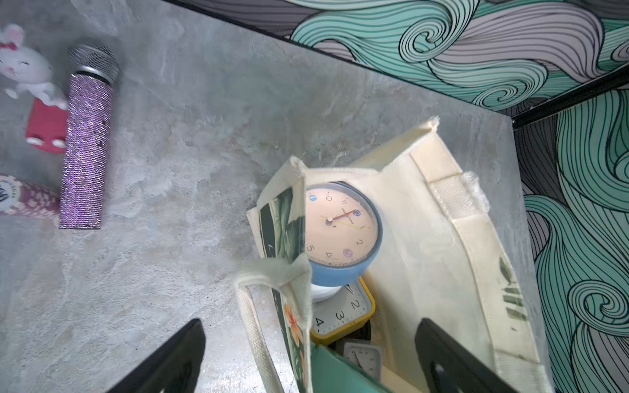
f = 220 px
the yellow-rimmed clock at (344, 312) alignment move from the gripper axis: 1.7 in to the right, then 6.5 in down.
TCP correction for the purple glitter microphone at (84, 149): 11.3 in to the left, then 0.6 in up.
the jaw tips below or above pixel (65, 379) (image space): Above.
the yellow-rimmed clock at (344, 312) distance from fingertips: 8.6 in.
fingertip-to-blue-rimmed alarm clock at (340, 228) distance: 6.3 in.
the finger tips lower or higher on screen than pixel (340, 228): Lower.
